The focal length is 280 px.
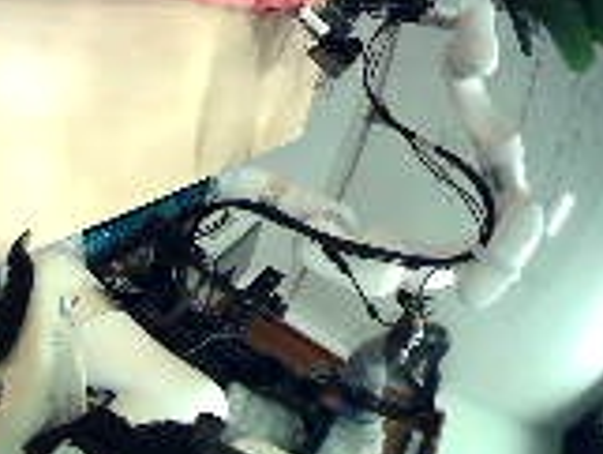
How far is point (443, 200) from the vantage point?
129.7 cm

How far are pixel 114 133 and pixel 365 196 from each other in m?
1.27

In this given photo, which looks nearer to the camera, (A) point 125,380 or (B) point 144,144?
(A) point 125,380

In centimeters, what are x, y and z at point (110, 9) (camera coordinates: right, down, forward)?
(-16.9, -20.3, 17.1)

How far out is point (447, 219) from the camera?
1325mm

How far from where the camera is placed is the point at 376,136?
1.27 m

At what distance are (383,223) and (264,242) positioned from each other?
2.282 ft

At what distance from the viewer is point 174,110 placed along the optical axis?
33.7 cm

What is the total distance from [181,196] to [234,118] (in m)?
0.20

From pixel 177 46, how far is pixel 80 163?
7.51 inches

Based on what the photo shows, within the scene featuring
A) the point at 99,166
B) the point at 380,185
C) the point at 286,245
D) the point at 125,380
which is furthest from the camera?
the point at 286,245

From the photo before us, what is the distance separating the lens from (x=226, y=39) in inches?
13.98

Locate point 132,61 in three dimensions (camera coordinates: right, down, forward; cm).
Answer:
(-17.5, -17.6, 23.3)

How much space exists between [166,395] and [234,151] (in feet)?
1.50

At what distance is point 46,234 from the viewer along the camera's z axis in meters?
0.24

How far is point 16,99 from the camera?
138 mm

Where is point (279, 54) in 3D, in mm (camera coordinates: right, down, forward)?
(-27, -351, 524)

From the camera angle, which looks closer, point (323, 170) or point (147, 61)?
point (147, 61)

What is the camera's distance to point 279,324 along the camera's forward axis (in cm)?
179.4

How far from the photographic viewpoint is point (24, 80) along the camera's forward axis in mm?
136

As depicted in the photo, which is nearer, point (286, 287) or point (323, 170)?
point (323, 170)

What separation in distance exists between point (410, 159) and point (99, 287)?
50.18 inches

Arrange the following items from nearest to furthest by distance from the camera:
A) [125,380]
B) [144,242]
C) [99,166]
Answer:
1. [125,380]
2. [99,166]
3. [144,242]
